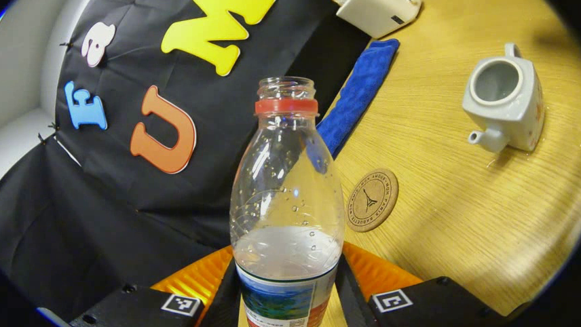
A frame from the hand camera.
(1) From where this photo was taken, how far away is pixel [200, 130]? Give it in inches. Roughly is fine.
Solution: 25 inches
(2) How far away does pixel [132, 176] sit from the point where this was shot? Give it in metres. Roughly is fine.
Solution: 0.69 metres
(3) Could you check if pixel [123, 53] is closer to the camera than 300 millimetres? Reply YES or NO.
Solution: NO
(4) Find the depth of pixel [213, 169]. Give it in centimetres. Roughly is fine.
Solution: 67 centimetres
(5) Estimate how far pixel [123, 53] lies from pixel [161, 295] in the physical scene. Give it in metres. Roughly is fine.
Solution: 0.94 metres
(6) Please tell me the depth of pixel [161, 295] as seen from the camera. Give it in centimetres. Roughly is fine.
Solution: 6 centimetres
